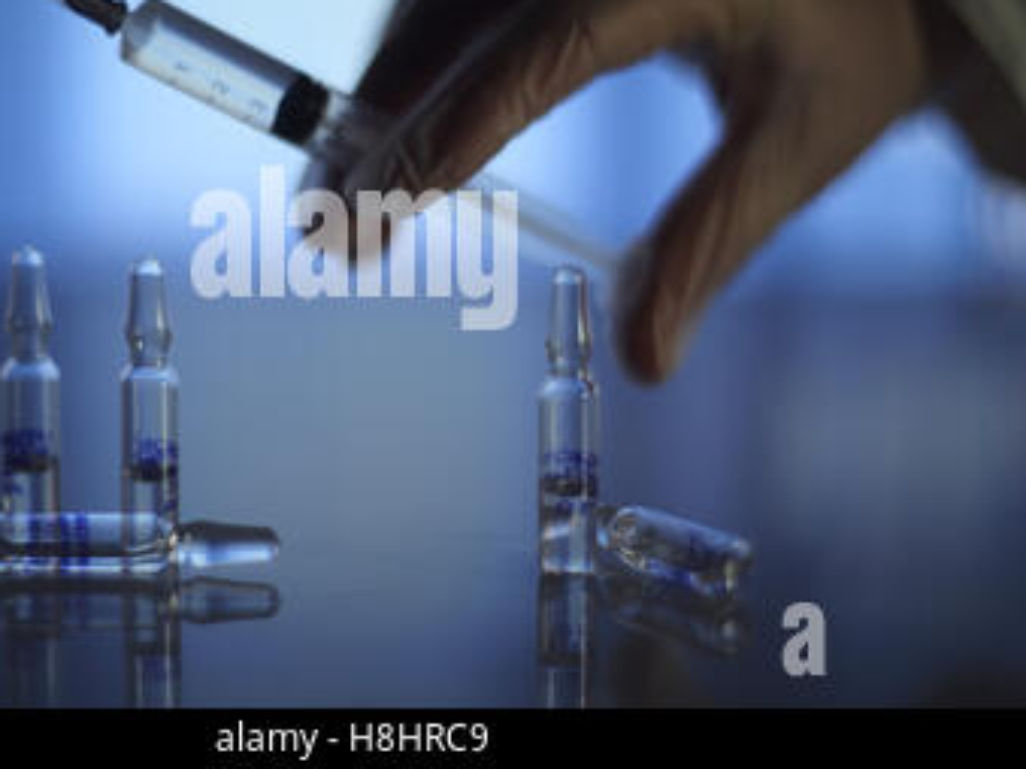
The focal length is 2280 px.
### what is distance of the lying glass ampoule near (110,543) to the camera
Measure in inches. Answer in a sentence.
Measured from the camera, the lying glass ampoule near (110,543) is 16.7 in away.

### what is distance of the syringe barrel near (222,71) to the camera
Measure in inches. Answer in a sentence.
Measured from the camera, the syringe barrel near (222,71) is 18.2 in away.

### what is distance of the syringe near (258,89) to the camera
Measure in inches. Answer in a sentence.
Measured from the camera, the syringe near (258,89) is 18.3 in away.

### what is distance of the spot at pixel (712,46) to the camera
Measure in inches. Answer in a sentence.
Measured from the camera, the spot at pixel (712,46) is 17.5 in away.

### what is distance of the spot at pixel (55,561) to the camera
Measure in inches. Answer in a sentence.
Measured from the camera, the spot at pixel (55,561) is 16.8 in away.

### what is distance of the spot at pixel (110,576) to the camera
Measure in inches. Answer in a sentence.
Measured from the camera, the spot at pixel (110,576) is 16.7 in away.

